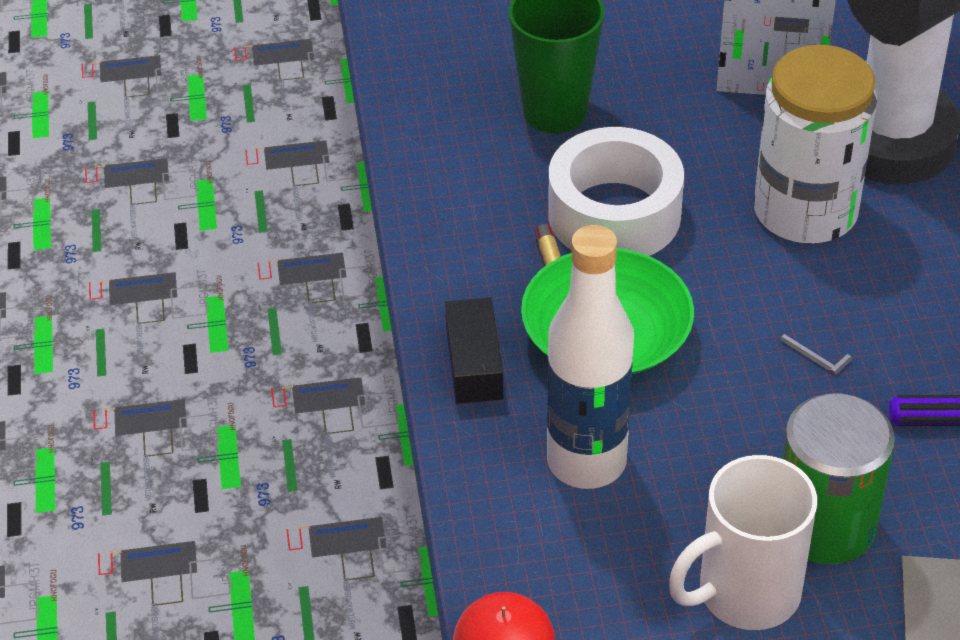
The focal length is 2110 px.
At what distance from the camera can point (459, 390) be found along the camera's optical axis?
63.29 inches

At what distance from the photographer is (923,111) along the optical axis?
5.727 ft

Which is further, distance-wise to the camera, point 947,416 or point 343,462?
point 343,462

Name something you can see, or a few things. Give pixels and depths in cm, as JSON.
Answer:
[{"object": "battery", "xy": [547, 243], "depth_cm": 171.5}, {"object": "cup", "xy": [555, 63], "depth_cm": 175.4}]

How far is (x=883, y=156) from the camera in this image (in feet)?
5.747

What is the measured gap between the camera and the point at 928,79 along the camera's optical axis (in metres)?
1.719

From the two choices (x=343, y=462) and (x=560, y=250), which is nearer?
(x=560, y=250)

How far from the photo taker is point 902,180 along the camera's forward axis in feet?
5.796

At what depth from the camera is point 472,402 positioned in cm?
162.1

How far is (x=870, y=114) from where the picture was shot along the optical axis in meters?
1.644

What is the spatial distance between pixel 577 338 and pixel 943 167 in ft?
1.571

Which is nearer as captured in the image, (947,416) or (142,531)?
(947,416)

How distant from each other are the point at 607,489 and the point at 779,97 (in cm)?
33.8

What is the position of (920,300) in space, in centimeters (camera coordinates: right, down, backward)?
(35.2, -1.6, -168.5)

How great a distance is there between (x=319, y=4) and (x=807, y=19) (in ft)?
4.293

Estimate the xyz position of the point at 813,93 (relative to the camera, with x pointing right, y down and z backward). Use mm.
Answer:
(258, -175, -1633)

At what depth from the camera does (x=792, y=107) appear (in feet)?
5.352

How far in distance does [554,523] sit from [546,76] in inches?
16.50
